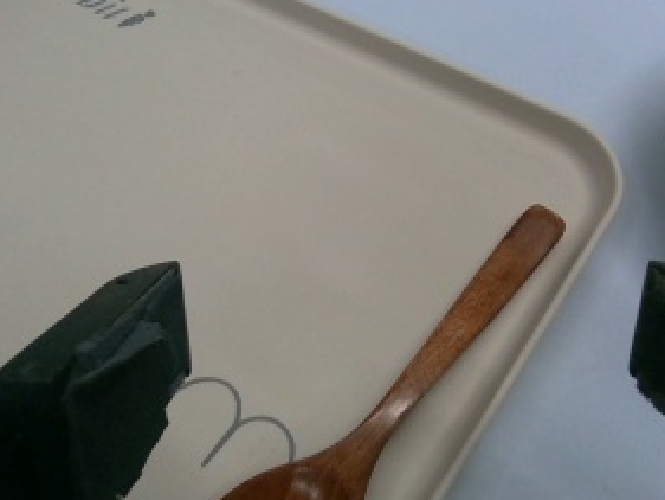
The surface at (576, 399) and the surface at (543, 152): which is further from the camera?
surface at (543, 152)

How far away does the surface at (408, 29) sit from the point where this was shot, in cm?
26.2

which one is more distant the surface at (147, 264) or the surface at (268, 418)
surface at (147, 264)

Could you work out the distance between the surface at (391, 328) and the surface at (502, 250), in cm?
4.9

